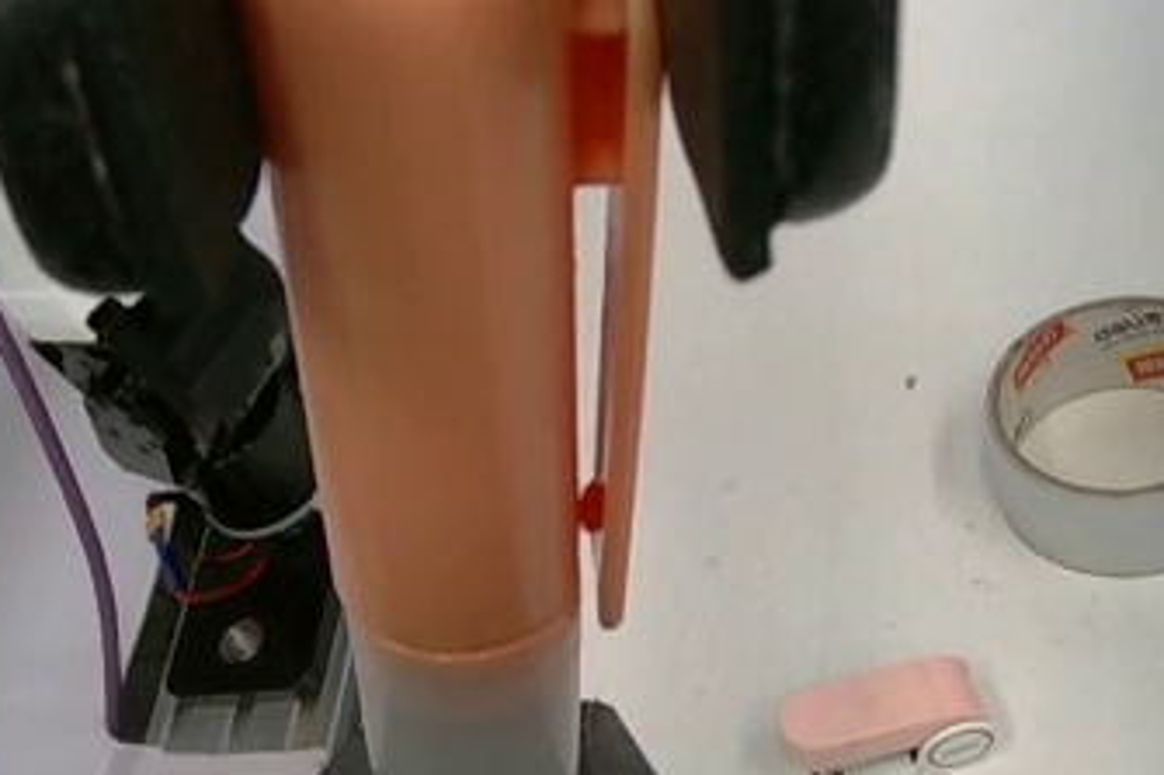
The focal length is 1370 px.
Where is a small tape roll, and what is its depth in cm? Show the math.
Location: (1162, 345)
Endpoints: (1127, 297), (1127, 575)
Size in the image = 575 - 297 = 278 px
True size ~ 9.5 cm
Distance = focal length * true size / size in the image = 1370 * 9.5 / 278 = 46.8 cm
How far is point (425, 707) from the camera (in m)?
0.089
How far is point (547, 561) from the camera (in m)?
0.082
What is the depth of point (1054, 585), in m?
0.456
